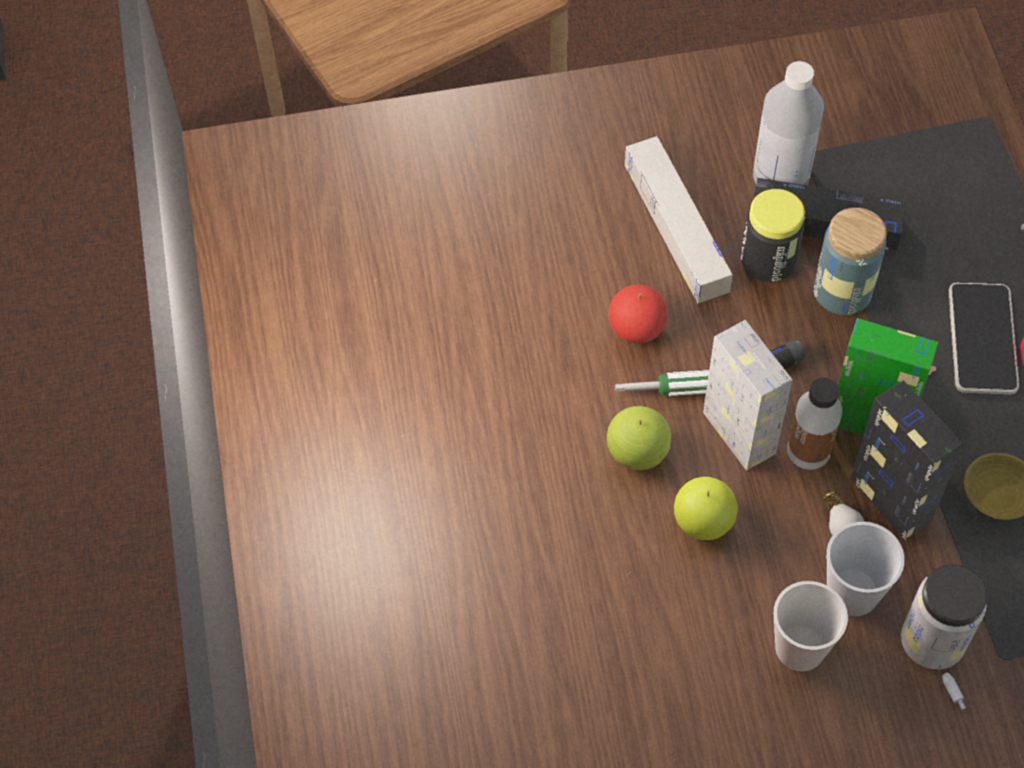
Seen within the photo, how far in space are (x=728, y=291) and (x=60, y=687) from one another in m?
1.360

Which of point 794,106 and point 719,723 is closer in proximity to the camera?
point 719,723

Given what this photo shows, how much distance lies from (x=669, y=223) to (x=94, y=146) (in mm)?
1624

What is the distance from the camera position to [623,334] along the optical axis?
2075 millimetres

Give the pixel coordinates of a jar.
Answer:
(773,235)

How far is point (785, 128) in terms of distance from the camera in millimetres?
2090

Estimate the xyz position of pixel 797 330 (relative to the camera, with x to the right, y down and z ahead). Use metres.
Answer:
(0.326, -0.061, 2.112)

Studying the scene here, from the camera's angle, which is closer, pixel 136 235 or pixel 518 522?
pixel 518 522

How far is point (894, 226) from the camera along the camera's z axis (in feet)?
7.000

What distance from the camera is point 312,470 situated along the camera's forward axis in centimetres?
203.4

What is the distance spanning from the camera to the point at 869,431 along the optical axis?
1913mm

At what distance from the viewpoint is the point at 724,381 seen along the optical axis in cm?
195.4

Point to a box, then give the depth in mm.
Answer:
(678,220), 2143 mm

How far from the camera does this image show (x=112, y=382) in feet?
10.426

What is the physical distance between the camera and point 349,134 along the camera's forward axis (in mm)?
2262

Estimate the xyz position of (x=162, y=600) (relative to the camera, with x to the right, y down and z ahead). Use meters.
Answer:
(-0.562, 0.348, 2.975)

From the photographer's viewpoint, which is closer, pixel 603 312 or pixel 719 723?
pixel 719 723

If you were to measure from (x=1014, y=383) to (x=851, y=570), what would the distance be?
0.981 feet

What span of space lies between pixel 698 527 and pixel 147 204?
656 mm
